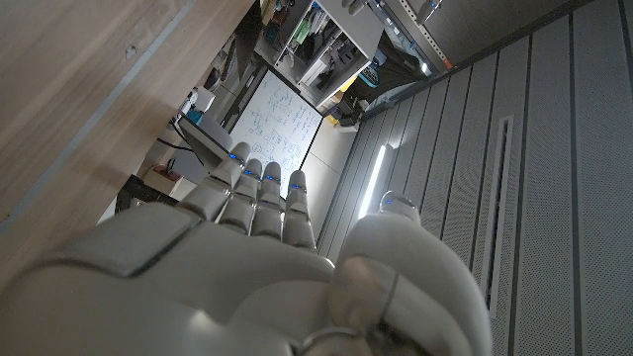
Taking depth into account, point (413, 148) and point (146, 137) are 1.94 m apart.
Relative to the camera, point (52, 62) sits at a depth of 0.16 m.
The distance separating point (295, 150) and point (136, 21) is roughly 1.79 m.
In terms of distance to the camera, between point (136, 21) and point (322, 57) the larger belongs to point (322, 57).
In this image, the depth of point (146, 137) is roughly 0.43 m.
